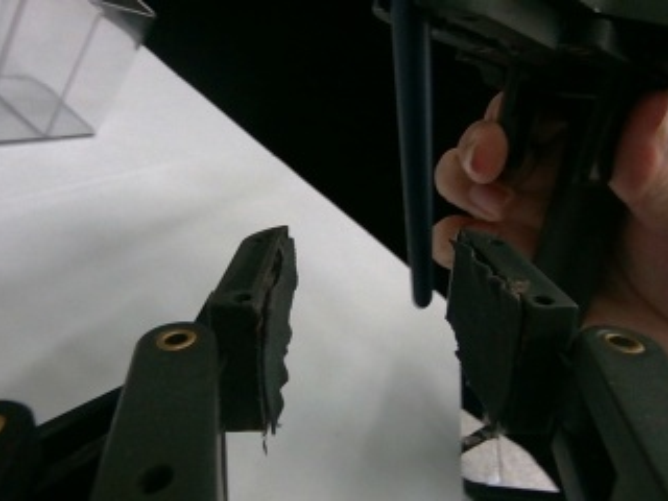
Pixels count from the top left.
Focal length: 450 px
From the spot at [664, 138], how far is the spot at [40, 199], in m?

0.249 meters

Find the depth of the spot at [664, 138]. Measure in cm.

11.4 centimeters

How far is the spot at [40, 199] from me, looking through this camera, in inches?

8.6 inches

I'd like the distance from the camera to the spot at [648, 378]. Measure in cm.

5.9 centimeters

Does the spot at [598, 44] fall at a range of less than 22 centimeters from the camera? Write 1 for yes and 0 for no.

1

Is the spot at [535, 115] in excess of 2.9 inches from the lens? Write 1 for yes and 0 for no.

1

